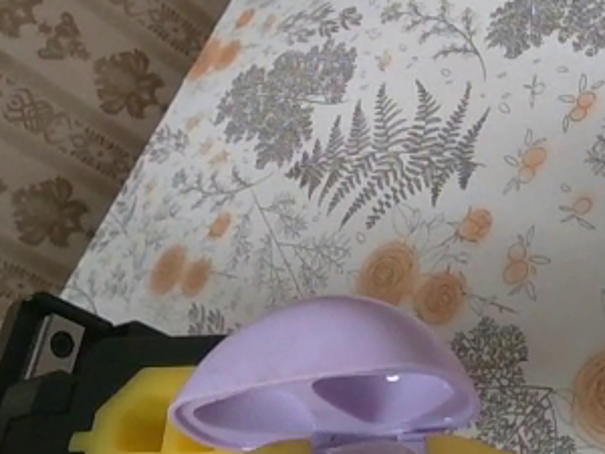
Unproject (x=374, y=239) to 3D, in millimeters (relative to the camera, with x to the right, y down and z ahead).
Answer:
(40, 6, 437)

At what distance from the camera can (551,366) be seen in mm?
323

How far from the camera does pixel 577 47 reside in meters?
0.39

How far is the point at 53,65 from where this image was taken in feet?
2.38

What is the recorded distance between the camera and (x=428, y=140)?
44.1 centimetres

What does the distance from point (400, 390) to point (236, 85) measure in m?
0.55

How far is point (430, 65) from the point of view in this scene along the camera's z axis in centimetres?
47.1

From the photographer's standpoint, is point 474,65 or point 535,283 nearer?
point 535,283

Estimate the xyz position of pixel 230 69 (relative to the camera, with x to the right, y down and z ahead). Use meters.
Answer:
(-0.060, -0.132, 0.661)

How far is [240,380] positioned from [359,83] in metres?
0.42

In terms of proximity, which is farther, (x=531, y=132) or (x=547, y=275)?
(x=531, y=132)

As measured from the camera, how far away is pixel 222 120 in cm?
62.9

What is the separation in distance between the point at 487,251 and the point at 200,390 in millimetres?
279

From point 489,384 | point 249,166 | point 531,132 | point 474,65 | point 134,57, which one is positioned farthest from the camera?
point 134,57

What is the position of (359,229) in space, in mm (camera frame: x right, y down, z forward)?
(33, 1, 449)

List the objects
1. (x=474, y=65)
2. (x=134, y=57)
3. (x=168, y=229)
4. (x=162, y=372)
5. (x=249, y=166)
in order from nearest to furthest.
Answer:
(x=162, y=372)
(x=474, y=65)
(x=249, y=166)
(x=168, y=229)
(x=134, y=57)

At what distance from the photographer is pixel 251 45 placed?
2.144ft

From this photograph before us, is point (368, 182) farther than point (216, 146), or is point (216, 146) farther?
point (216, 146)

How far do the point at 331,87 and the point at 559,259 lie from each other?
24.2cm

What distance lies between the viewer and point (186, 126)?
0.67m

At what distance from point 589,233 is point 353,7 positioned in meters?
0.30

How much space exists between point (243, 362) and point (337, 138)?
40.0 cm

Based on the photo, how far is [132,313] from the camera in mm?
589
